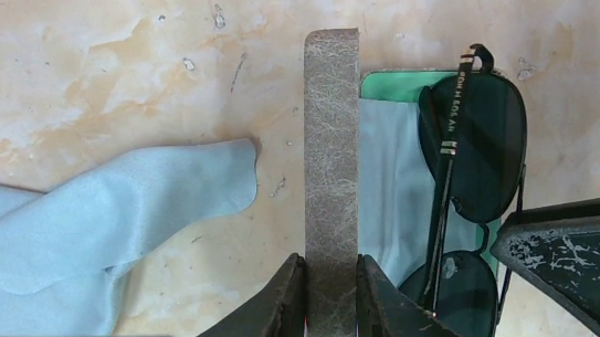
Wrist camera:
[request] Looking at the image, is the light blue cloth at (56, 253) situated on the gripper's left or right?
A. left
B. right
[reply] A
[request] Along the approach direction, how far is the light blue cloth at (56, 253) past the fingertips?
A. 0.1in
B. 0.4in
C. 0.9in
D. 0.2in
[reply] C
